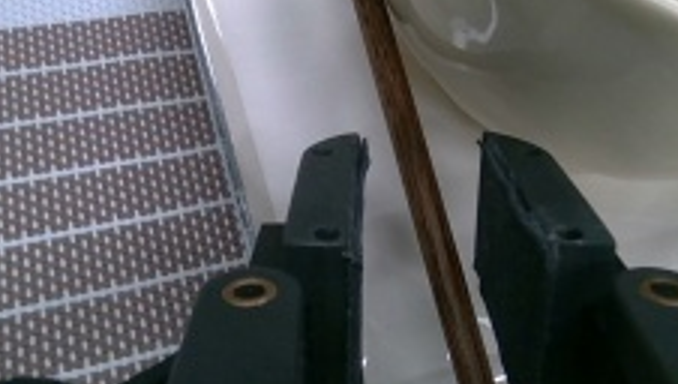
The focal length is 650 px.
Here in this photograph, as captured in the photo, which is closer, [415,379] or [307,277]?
[307,277]

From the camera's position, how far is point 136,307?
11.6 centimetres

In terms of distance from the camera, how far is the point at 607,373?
0.068 metres

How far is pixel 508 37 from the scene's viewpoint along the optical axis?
9.5 centimetres

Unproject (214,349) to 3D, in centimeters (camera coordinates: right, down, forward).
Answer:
(-1.2, 1.5, 6.5)

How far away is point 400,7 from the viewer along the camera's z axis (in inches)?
4.76

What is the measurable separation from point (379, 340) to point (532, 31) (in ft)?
0.197

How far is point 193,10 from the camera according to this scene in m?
0.128

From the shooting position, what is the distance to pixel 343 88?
0.142 meters

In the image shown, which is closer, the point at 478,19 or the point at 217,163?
the point at 478,19

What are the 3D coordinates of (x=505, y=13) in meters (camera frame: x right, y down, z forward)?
(0.024, -0.026, 0.091)

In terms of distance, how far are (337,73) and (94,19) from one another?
0.055 meters

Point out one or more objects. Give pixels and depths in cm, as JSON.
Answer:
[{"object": "wooden chopstick", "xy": [394, 115], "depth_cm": 11.7}, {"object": "white rectangular plate", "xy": [274, 19], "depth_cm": 14.9}]

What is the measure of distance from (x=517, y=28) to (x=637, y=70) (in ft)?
0.057

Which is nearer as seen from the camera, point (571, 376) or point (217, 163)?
point (571, 376)

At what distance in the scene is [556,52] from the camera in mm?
91

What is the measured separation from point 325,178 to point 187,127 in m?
0.054

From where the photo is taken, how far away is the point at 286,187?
0.127m
